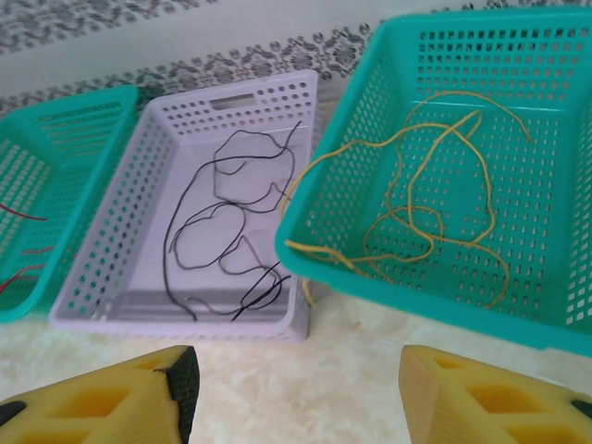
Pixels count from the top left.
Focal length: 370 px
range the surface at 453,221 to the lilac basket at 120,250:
388 mm
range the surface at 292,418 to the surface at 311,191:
205 mm
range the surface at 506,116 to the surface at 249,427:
449 mm
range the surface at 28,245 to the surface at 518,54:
708 mm
